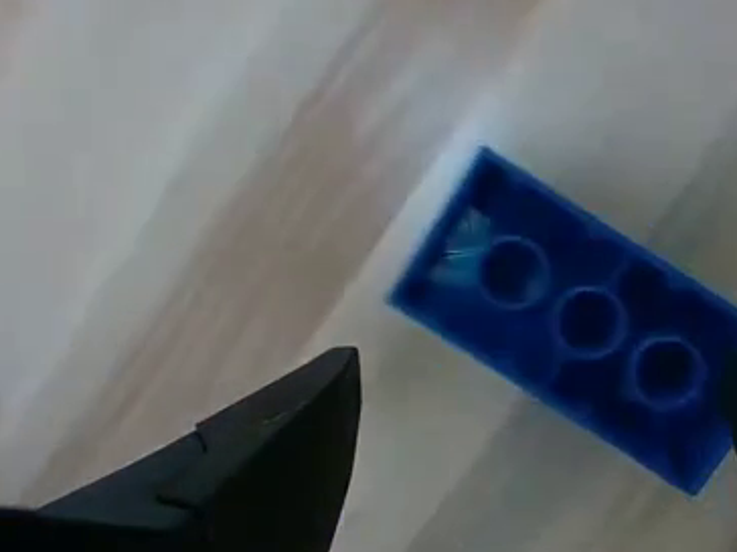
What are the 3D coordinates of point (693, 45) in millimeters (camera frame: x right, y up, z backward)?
(65, 46, -122)

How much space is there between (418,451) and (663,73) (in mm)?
96

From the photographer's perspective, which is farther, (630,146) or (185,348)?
(185,348)

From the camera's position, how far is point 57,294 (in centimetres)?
16.0

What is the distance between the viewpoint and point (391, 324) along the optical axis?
14.3cm

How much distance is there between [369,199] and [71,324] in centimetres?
7.4

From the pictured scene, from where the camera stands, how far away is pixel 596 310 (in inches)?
4.37

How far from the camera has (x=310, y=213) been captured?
14.4 centimetres

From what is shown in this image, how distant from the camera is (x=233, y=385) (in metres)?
0.153

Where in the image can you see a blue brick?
[586, 324]

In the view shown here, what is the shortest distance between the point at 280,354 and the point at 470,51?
77 millimetres

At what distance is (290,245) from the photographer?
0.479 ft

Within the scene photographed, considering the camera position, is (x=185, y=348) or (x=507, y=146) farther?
(x=185, y=348)

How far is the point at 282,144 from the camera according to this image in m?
0.144

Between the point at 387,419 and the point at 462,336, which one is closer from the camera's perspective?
the point at 462,336

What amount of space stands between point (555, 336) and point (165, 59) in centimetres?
10.0

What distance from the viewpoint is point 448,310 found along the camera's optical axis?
4.56 inches

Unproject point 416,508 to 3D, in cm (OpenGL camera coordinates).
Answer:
(1.1, -5.2, -14.7)
